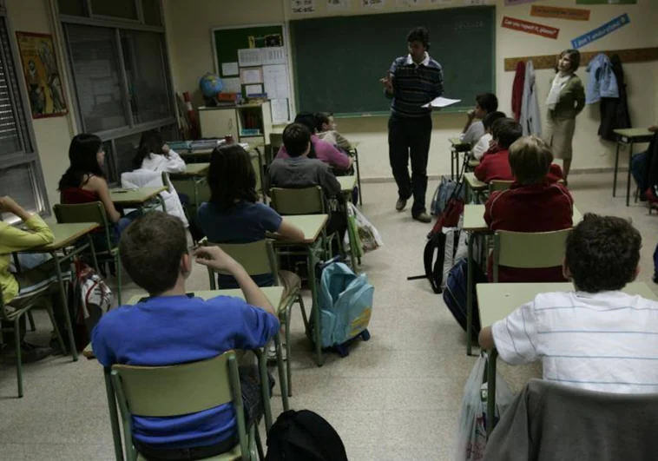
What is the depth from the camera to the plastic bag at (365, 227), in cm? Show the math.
Edges: (350, 202), (367, 252)
True size across the view ≈ 39.0 cm
Size in the image = sqrt((367 - 350)^2 + (252 - 202)^2) = 53 px
Focal length ≈ 600 px
Depth = focal length * true size / size in the image = 600 * 39.0 / 53 = 441.5 cm
